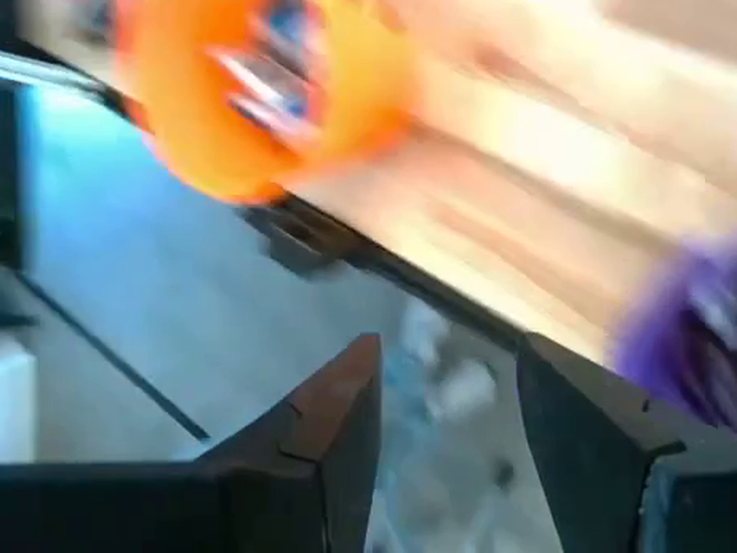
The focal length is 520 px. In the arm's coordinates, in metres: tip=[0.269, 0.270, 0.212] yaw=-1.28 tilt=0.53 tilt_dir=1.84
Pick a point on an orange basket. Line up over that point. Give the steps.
Orange basket: at (183, 15)
Spot straight below the gripper: (631, 182)
Error right in the image ≈ -0.251 m
Error up in the image ≈ 0.091 m
Image right, in the arm's axes = (cos(yaw), sin(yaw)) = (cos(-1.28), sin(-1.28)) = (0.287, -0.958)
Image up, in the arm's axes = (-sin(yaw), cos(yaw)) = (0.958, 0.287)
Move = error right × image right + error up × image up = -0.251 × (0.287, -0.958) + 0.091 × (0.958, 0.287) = (0.015, 0.267) m
Target = tip + move = (0.269, 0.270) + (0.015, 0.267) = (0.284, 0.537) m
Distance to move = √(0.015² + 0.267²) = 0.267 m
Lined up before the move (within 0.02 m)? 0.267 ≥ 0.02, so no
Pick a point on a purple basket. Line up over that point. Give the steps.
Purple basket: at (651, 360)
Spot straight below the gripper: (631, 182)
Error right in the image ≈ 0.030 m
Error up in the image ≈ -0.067 m
Image right, in the arm's axes = (cos(yaw), sin(yaw)) = (cos(-1.28), sin(-1.28)) = (0.287, -0.958)
Image up, in the arm's axes = (-sin(yaw), cos(yaw)) = (0.958, 0.287)
Move = error right × image right + error up × image up = 0.030 × (0.287, -0.958) + (-0.067) × (0.958, 0.287) = (-0.056, -0.048) m
Target = tip + move = (0.269, 0.270) + (-0.056, -0.048) = (0.213, 0.222) m
Distance to move = √((-0.056)² + (-0.048)²) = 0.074 m
Lined up before the move (within 0.02 m)? 0.074 ≥ 0.02, so no
